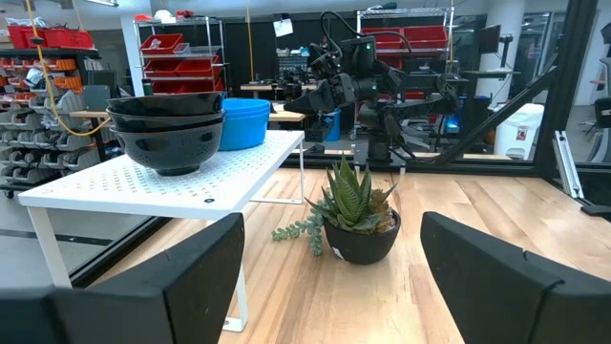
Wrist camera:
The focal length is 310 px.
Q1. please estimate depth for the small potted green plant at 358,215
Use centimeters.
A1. 37.3

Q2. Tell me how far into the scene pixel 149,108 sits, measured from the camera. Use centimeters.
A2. 28.4

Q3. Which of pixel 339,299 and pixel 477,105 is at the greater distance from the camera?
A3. pixel 477,105

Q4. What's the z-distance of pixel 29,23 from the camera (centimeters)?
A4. 240.0

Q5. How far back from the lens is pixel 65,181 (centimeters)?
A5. 33.5

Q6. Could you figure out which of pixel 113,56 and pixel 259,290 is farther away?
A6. pixel 113,56

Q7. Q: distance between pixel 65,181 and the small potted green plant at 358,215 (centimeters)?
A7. 33.2

